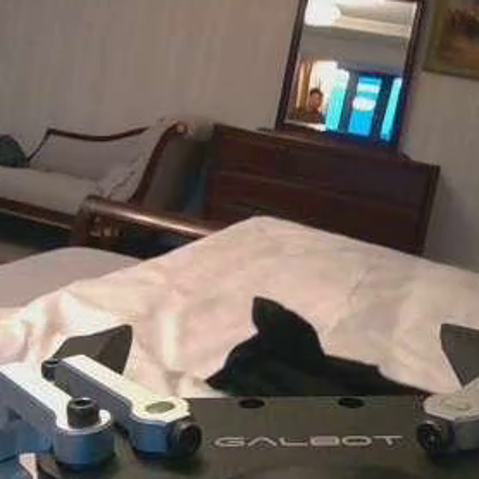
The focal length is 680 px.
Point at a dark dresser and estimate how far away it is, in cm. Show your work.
Position in the image: (369, 195)
Edge pixels: (209, 168), (432, 205)
Size in pixels = √((432 - 209)² + (205 - 168)²) = 226 px
True size ≈ 111.8 cm
Depth = focal length × true size / size in pixels = 680 × 111.8 / 226 = 336.4 cm
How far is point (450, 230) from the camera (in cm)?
371.0
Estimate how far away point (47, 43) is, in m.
4.20
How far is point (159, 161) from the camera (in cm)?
331.8
